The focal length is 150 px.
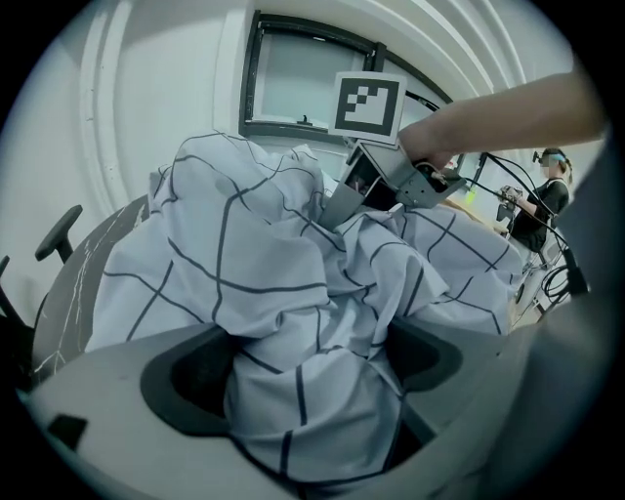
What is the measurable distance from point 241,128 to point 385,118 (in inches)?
42.51

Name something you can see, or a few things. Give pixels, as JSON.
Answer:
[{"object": "tablecloth", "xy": [244, 254]}]

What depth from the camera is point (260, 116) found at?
79.4cm

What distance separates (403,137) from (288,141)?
1117mm

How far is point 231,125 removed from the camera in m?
0.60

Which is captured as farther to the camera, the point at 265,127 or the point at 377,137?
the point at 265,127

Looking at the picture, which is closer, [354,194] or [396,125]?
[396,125]

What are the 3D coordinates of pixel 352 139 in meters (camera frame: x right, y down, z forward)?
(0.037, -0.100, 0.115)

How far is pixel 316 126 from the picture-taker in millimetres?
905

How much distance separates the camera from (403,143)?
0.330 feet

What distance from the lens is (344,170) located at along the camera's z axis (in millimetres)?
1193

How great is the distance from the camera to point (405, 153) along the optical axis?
10.0cm

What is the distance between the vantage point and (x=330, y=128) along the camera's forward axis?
0.380 feet

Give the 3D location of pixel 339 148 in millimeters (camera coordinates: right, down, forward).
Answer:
(225, -799, 1051)

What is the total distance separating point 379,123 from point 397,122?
1.5 cm

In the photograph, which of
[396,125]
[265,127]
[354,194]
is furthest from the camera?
[265,127]

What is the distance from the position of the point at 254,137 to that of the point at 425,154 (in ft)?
3.77

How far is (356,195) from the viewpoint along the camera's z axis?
0.467 feet
